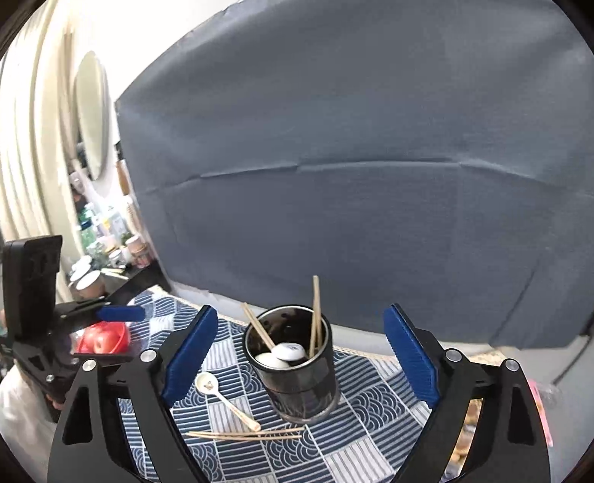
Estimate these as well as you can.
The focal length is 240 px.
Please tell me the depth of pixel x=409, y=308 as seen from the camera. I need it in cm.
Approx. 33.8 cm

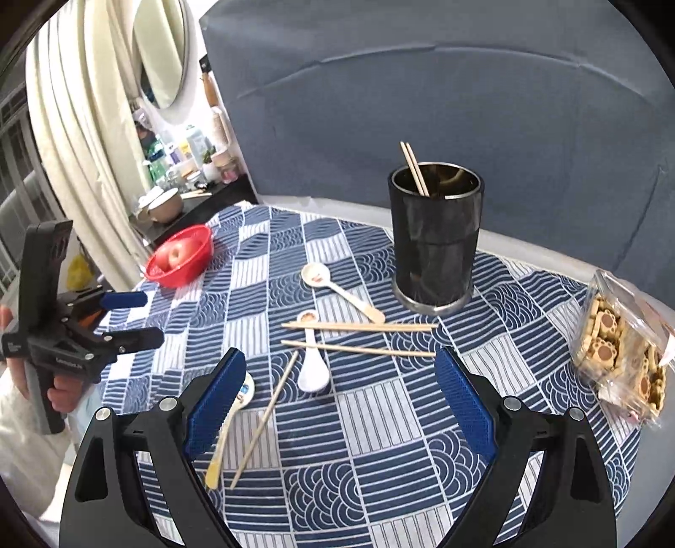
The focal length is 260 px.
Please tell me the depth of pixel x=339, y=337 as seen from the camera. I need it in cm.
Approx. 31.9 cm

